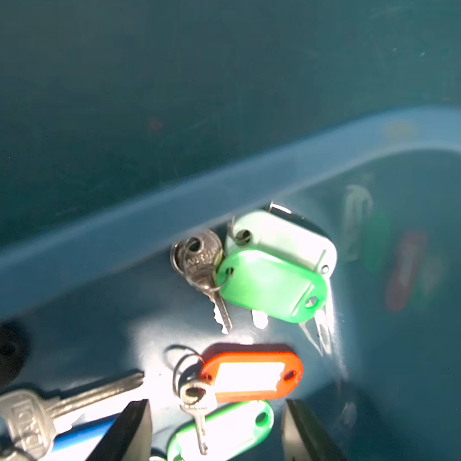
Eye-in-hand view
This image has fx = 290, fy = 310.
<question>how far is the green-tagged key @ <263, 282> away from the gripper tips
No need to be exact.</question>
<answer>Something like 4 cm.</answer>
